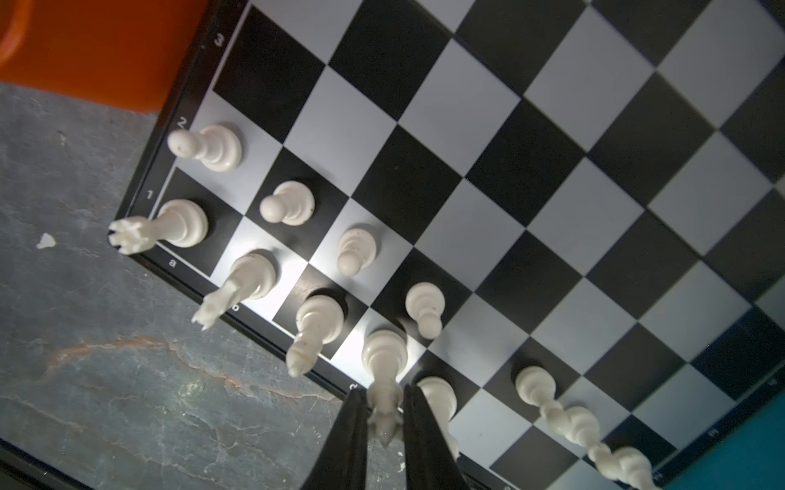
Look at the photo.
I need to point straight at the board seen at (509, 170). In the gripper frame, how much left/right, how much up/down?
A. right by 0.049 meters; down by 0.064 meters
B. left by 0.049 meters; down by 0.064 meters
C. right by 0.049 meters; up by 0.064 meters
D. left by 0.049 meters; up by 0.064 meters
C. right by 0.049 meters; up by 0.064 meters
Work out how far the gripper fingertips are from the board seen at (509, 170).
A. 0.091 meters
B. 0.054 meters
A. 0.091 meters
